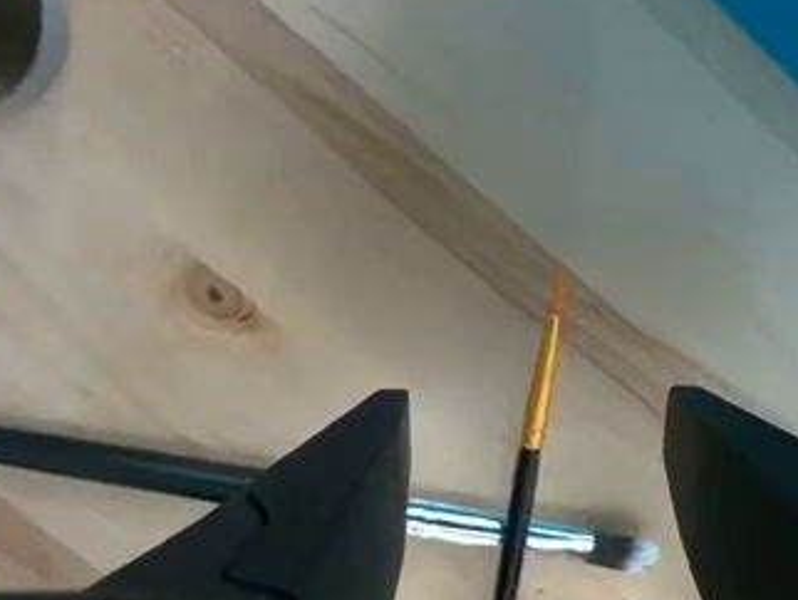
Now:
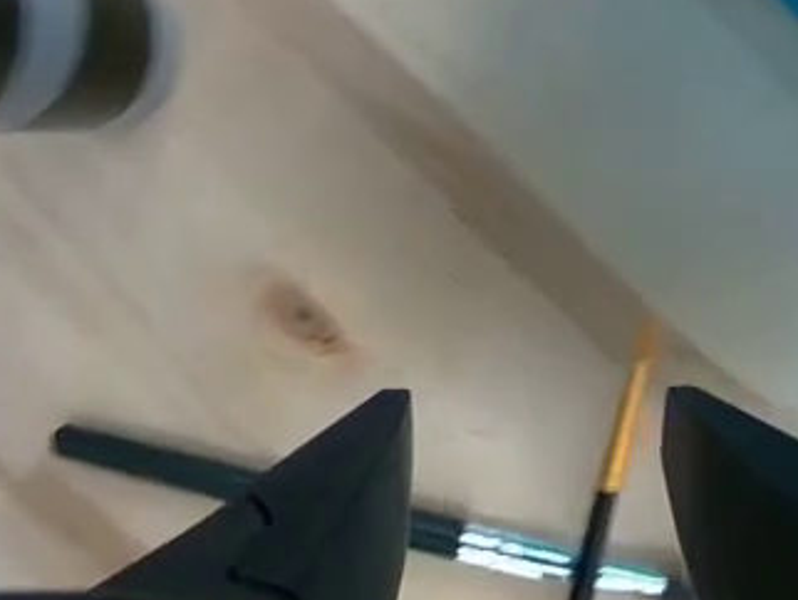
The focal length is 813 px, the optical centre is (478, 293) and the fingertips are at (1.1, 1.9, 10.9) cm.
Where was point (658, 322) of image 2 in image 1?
[569, 279]
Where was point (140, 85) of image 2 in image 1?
[30, 65]
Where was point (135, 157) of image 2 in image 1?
[30, 141]
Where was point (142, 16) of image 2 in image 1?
out of view
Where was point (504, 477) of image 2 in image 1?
[431, 443]
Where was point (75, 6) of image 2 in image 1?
out of view
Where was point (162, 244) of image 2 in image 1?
[65, 230]
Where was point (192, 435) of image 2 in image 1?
[109, 425]
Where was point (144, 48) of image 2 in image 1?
[34, 26]
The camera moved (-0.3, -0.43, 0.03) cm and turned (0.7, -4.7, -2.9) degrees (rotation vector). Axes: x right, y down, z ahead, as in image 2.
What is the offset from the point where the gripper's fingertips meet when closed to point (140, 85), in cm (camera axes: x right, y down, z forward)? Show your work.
Same point in image 1: (30, 65)
Lens distortion: small, but the parallax is too slight for a reliable depth
Estimated depth ≈ 14.1 cm
Right of the camera = (x - centre x) * depth / focal length = (140 - 478) * 14.1 / 813 = -5.9 cm
Down from the camera = (y - centre y) * depth / focal length = (85 - 293) * 14.1 / 813 = -3.6 cm
From the fingertips = (right, down, depth) - fingertips = (-5.9, -3.6, 14.1) - (1.1, 1.9, 10.9) = (-7.0, -5.5, 3.2) cm
Between the fingers? no
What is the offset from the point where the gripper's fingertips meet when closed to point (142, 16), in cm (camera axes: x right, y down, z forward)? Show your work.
Same point in image 1: out of view, so can't triangulate
Estimated depth ≈ 13.6 cm
Right of the camera = (x - centre x) * depth / focal length = (142 - 478) * 13.6 / 813 = -5.6 cm
Down from the camera = (y - centre y) * depth / focal length = (16 - 293) * 13.6 / 813 = -4.6 cm
From the fingertips = (right, down, depth) - fingertips = (-5.6, -4.6, 13.6) - (1.1, 1.9, 10.9) = (-6.7, -6.5, 2.7) cm
Between the fingers? no
